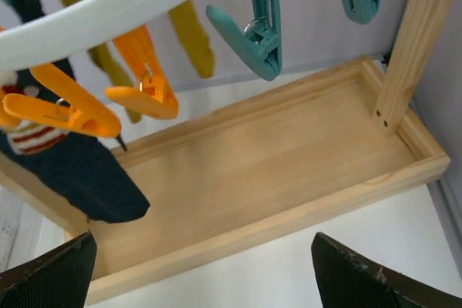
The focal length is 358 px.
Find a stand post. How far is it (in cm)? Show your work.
Position in the image: (417, 42)
Edge pixels: (396, 39), (429, 54)
Size in pixels = sqrt((429 - 396)**2 + (54 - 39)**2) = 36 px
Physical size ~ 4.7 cm
Depth = focal length * physical size / size in pixels = 358 * 4.7 / 36 = 46.7 cm
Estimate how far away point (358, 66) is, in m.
0.608
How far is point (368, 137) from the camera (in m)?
0.585
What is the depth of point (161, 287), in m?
0.539
